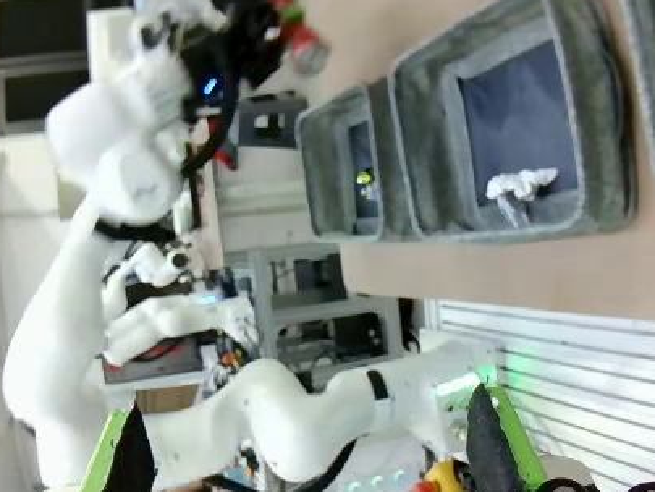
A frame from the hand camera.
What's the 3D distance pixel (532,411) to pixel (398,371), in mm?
233 millimeters
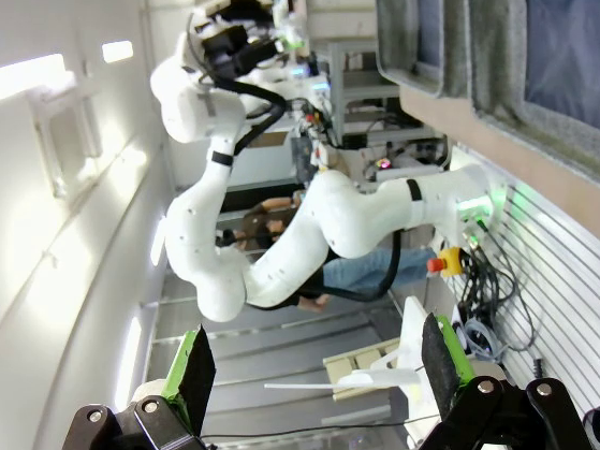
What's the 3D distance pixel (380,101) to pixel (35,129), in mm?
2337 millimeters
